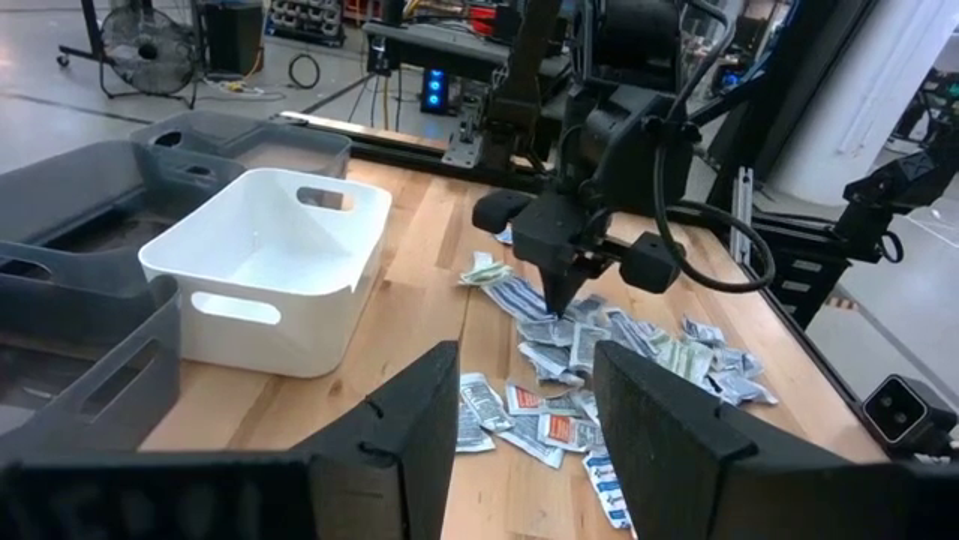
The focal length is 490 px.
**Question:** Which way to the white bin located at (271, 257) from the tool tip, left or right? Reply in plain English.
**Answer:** Relative to my fingers, the white bin located at (271, 257) is on my left.

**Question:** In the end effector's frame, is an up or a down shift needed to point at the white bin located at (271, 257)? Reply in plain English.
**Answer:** For pointing at the white bin located at (271, 257), the required vertical shift in the gripper's own frame is down.

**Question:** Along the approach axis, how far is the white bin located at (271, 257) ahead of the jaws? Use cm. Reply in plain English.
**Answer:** Moving straight along its axis, the tool tip reaches the level of the white bin located at (271, 257) after 32.1 centimetres.

